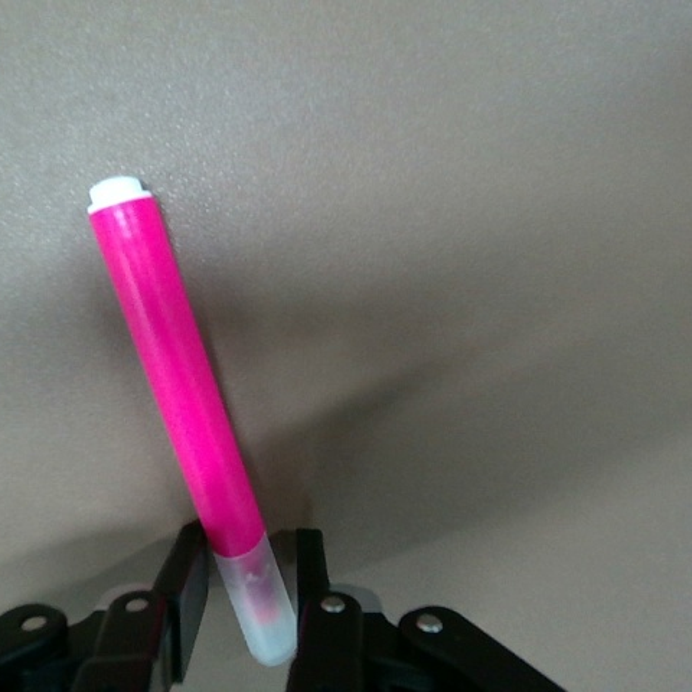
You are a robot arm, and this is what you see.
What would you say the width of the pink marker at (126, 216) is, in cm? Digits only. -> 1.4
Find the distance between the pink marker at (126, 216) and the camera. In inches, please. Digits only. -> 4.8
